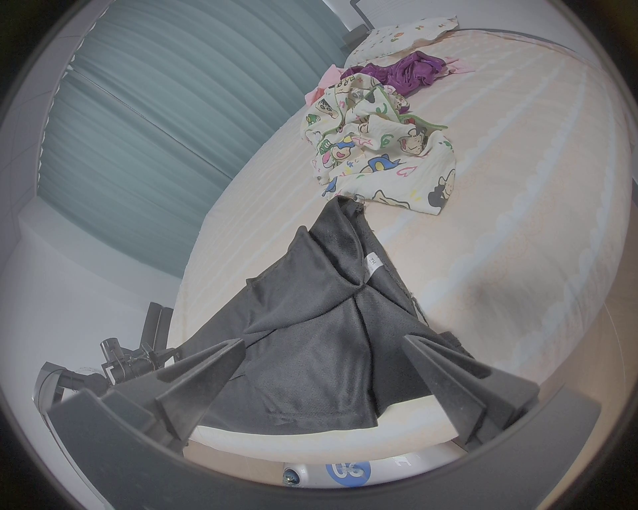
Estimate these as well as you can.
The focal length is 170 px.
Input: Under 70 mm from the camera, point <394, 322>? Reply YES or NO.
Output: NO
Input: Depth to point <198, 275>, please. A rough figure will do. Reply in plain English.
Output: In this image, the depth of point <198, 275> is roughly 583 mm.
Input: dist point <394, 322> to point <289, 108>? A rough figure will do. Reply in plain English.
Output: The real-world distance between point <394, 322> and point <289, 108> is approximately 1690 mm.
